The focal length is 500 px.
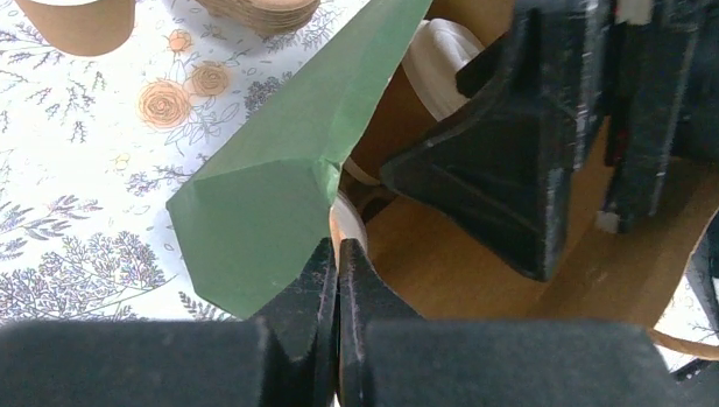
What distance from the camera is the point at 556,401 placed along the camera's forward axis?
32 millimetres

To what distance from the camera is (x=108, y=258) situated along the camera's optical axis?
33.2cm

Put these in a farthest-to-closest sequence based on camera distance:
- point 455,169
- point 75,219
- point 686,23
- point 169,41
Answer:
point 169,41, point 75,219, point 455,169, point 686,23

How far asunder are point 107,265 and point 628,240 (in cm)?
30.5

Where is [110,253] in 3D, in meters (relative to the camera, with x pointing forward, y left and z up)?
(0.333, 0.167, -0.033)

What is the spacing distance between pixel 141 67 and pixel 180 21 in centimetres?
5.0

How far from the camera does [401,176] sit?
200 mm

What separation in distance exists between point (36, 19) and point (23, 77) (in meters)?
0.061

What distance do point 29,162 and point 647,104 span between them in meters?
0.359

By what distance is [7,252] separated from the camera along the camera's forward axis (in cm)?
31.4

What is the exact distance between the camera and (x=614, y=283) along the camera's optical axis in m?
0.177

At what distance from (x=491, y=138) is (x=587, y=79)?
1.82 inches

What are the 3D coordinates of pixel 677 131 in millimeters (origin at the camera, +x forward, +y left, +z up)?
(145, -92, 21)

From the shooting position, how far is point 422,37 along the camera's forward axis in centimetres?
29.3

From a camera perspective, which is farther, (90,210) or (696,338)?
(696,338)

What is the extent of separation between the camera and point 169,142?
0.362m

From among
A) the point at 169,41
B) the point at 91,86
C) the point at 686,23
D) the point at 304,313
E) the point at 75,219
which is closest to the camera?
the point at 304,313

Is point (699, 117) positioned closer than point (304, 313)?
No

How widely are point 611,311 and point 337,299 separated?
0.116m

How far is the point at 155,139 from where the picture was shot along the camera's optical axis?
0.359 metres

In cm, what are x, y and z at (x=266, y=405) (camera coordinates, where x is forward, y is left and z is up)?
(3.7, 0.7, -1.5)

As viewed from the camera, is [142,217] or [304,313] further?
[142,217]

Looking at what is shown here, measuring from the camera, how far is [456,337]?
0.034 metres
